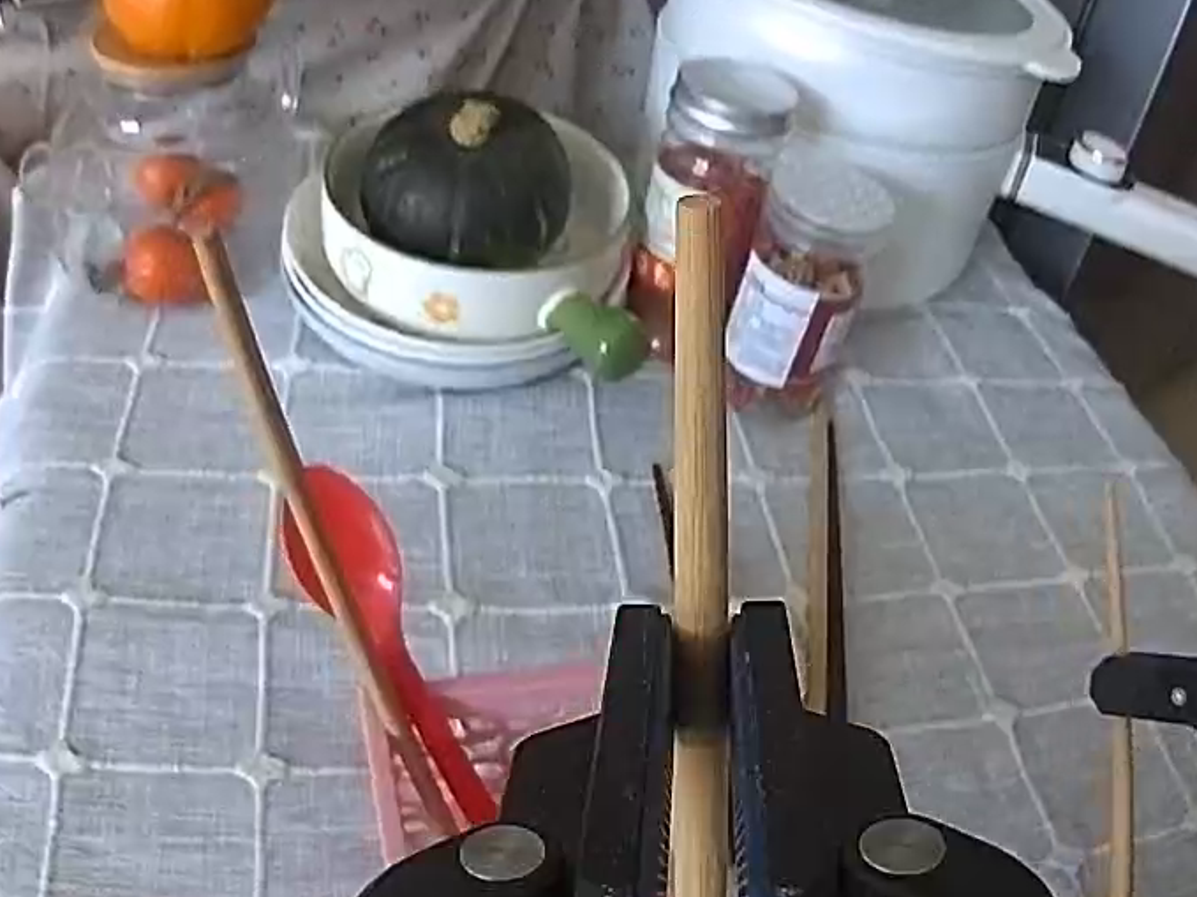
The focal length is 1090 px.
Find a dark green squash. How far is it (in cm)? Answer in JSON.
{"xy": [466, 178], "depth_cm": 46.8}
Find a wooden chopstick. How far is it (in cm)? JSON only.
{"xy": [700, 226], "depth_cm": 17.3}
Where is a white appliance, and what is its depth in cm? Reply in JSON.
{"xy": [915, 59], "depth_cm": 51.2}
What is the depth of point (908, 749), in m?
0.401
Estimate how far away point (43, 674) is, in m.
0.329
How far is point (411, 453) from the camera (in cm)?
46.5
